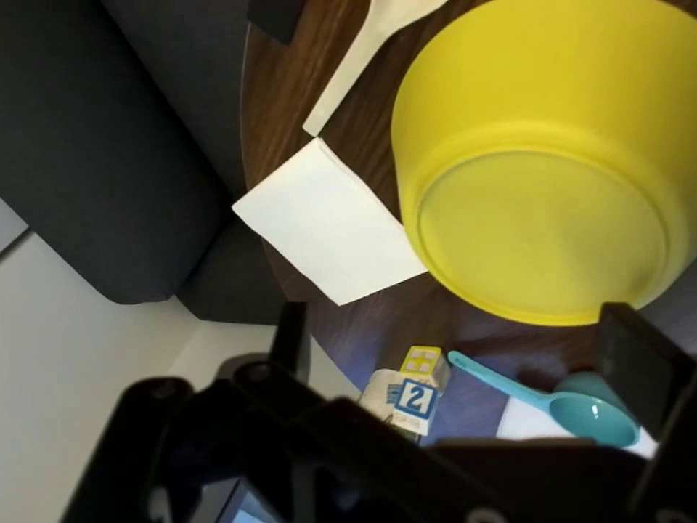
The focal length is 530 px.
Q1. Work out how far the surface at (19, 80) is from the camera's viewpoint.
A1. 1.10 m

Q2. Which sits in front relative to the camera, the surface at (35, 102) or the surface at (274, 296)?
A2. the surface at (35, 102)

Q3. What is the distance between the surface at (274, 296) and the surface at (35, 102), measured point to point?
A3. 0.71 m

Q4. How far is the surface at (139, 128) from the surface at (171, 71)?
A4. 0.16 m

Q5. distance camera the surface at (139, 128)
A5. 1.30 m

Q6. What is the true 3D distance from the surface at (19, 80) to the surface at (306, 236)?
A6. 1.00 m

